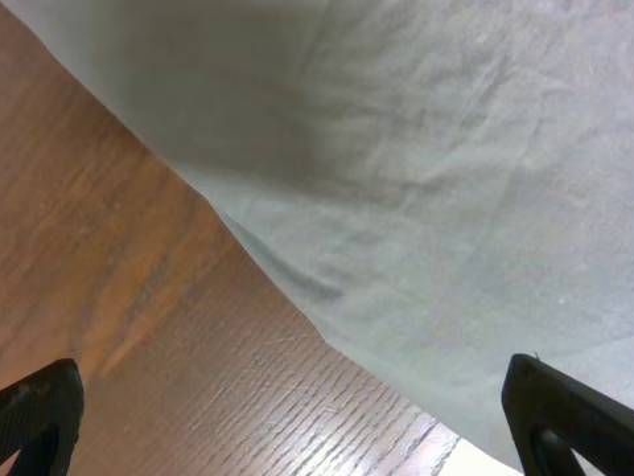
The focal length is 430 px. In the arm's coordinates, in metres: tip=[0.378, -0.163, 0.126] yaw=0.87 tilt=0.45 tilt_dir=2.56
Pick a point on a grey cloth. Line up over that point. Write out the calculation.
Grey cloth: at (444, 152)
Going straight down, the gripper lands at: (302, 315)
Gap right in the image ≈ 0.061 m
Gap up in the image ≈ 0.074 m
Image right, in the arm's axes = (cos(yaw), sin(yaw)) = (cos(0.87), sin(0.87)) = (0.645, 0.764)
Image up, in the arm's axes = (-sin(yaw), cos(yaw)) = (-0.764, 0.645)
Move = gap right * image right + gap up * image up = 0.061 * (0.645, 0.764) + 0.074 * (-0.764, 0.645) = (-0.017, 0.094) m
Target = tip + move = (0.378, -0.163) + (-0.017, 0.094) = (0.361, -0.069) m
Length of the move = sqrt((-0.017)^2 + 0.094^2) = 0.096 m
Lined up to begin with (within 0.02 m)? 0.096 >= 0.02, so no
